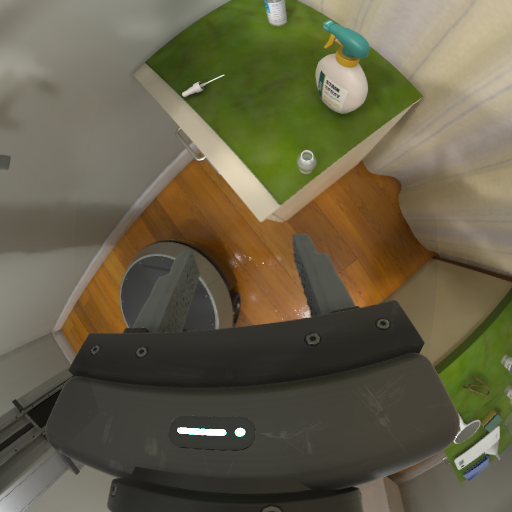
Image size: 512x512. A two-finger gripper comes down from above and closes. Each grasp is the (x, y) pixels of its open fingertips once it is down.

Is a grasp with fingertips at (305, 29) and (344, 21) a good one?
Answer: No

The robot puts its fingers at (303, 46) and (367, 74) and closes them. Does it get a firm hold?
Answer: No

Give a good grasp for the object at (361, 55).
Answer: [[318, 31], [366, 67]]

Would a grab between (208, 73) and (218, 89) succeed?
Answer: No

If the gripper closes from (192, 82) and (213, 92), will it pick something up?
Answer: Yes

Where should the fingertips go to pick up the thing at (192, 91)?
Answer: [[198, 100], [201, 76]]

